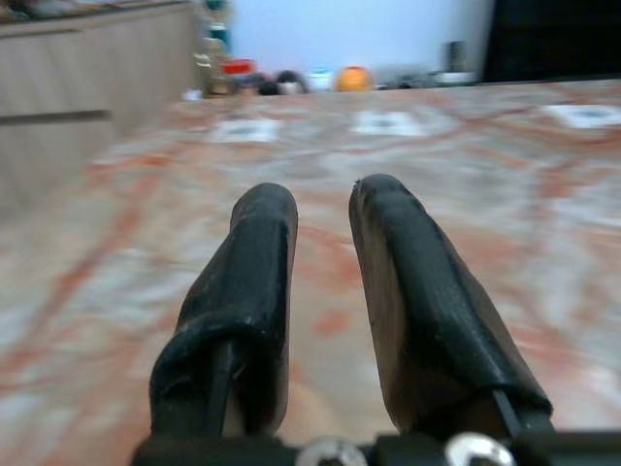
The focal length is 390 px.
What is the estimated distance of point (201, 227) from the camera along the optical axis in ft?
1.229

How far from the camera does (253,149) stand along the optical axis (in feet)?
1.784

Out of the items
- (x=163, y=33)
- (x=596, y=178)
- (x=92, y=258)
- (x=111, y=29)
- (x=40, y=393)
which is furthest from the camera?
(x=163, y=33)

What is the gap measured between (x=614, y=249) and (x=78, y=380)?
38.6 centimetres

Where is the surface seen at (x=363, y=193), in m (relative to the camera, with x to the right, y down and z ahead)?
(0.013, -0.008, 0.094)

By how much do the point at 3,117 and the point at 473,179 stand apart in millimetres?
988

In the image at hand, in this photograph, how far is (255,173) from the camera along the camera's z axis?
471mm

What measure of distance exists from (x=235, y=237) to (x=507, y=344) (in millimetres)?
53

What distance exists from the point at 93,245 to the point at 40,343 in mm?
117

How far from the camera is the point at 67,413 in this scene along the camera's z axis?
0.715 feet

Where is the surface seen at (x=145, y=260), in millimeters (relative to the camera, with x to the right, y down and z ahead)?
(-142, 28, 335)

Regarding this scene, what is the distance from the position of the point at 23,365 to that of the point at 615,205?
48.1 cm

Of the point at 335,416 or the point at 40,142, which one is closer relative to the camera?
the point at 335,416

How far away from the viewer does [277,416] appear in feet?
0.245

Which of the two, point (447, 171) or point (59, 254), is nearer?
point (59, 254)

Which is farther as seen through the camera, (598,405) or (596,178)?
(596,178)

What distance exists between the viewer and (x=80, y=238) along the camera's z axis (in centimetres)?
37.3

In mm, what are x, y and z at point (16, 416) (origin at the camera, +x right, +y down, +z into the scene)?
(-165, 106, 219)

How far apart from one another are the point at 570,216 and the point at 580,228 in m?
0.018

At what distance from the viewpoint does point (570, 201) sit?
36.0cm

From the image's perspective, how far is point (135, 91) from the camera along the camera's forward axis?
89.5 cm

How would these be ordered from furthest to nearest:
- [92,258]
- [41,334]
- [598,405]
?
[92,258], [41,334], [598,405]

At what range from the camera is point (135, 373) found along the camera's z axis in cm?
23.7
